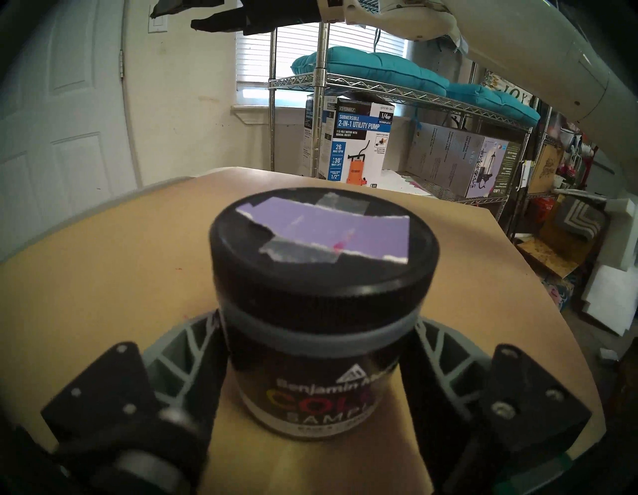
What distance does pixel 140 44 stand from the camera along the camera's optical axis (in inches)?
25.37

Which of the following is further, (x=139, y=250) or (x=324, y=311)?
(x=139, y=250)

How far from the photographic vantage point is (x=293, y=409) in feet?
0.24

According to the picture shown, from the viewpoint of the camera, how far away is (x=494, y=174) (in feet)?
3.52

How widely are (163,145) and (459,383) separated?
1.11 meters

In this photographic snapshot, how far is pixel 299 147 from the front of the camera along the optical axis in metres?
1.06

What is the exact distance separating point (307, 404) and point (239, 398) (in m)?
0.04

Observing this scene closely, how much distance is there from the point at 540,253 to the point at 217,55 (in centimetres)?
207.3

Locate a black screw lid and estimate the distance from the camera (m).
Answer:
(321,242), 0.067 m

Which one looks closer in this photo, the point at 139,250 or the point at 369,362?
the point at 369,362

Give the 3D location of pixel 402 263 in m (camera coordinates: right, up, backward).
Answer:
(0.022, -0.004, -0.062)

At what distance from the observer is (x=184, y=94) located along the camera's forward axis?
80.5 cm

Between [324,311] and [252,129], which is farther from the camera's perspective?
[252,129]

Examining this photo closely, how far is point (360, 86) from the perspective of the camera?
600 millimetres

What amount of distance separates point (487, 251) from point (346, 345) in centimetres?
25.4

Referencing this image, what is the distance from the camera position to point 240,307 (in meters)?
0.06

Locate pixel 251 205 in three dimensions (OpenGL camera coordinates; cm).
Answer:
(-2.3, 1.4, -8.1)

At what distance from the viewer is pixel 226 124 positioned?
3.018ft
